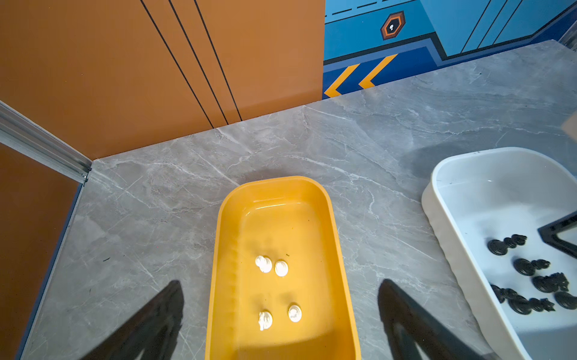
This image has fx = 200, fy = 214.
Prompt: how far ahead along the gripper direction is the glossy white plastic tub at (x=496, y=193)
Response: about 20.6 centimeters

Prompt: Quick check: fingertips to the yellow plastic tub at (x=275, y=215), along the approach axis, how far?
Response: about 22.2 centimeters

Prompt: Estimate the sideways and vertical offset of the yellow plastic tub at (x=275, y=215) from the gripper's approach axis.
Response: left: 0.7 centimeters, down: 12.5 centimeters

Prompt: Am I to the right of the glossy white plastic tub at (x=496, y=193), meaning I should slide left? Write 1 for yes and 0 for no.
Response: 0

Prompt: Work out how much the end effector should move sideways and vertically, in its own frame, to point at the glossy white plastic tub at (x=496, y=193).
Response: right: 33.8 centimeters, down: 7.6 centimeters

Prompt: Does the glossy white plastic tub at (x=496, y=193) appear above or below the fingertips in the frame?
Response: above

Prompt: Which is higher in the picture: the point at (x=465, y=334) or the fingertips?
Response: the fingertips

